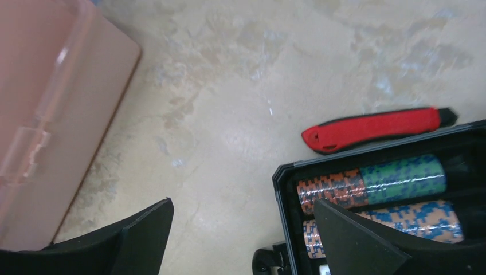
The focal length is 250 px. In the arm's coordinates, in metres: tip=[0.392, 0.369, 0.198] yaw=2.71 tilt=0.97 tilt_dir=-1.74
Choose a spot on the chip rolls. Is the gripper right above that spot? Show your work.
Chip rolls: pixel (372, 184)
Where the gripper would land: (288, 194)
Gap right in the picture: about 0.085 m
Gap up in the picture: about 0.011 m
Picture right, in the arm's axes = (cos(yaw), sin(yaw)) = (cos(2.71), sin(2.71)) = (-0.908, 0.418)
Picture up, in the arm's axes = (-sin(yaw), cos(yaw)) = (-0.418, -0.908)
Move = gap right * picture right + gap up * picture up = 0.085 * (-0.908, 0.418) + 0.011 * (-0.418, -0.908) = (-0.082, 0.026) m
New position = tip + move = (0.392, 0.369) + (-0.082, 0.026) = (0.310, 0.395) m
Distance to move = sqrt((-0.082)^2 + 0.026^2) = 0.086 m
Lined up (within 0.02 m)? 0.086 >= 0.02, so no
